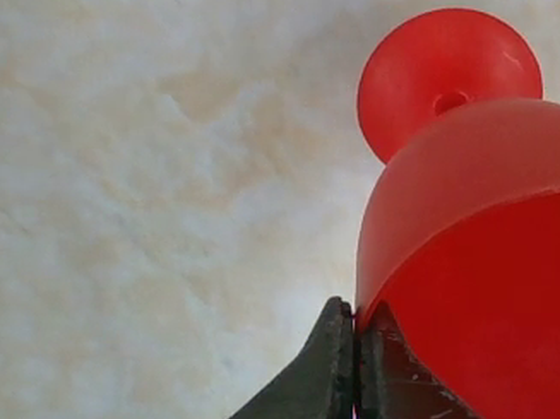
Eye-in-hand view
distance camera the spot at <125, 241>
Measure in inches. Around 13.8 in
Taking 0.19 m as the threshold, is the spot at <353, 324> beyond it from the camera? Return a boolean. False
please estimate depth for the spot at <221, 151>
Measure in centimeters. Around 34.1 cm
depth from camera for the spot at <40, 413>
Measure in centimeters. Around 36.6 cm
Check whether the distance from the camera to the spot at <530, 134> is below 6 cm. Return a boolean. False
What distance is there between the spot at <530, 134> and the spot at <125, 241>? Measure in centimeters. Around 25.4 cm
